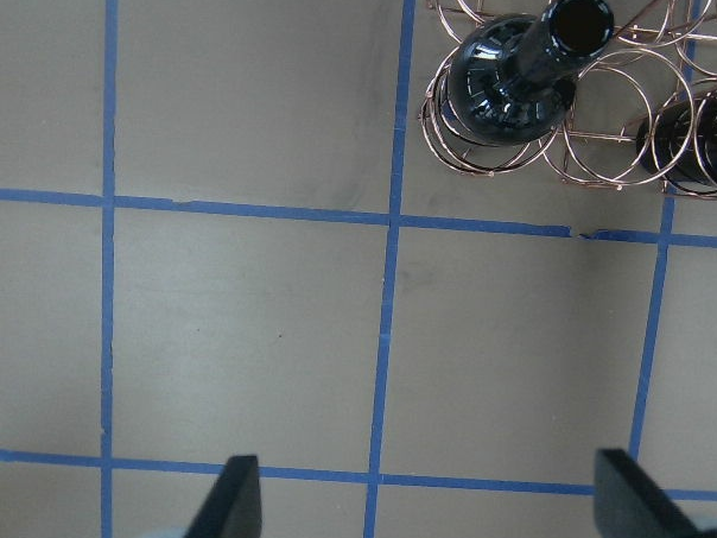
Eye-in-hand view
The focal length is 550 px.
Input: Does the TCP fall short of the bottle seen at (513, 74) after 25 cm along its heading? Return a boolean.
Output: false
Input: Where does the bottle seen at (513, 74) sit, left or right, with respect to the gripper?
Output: right
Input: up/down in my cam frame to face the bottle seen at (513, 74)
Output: up
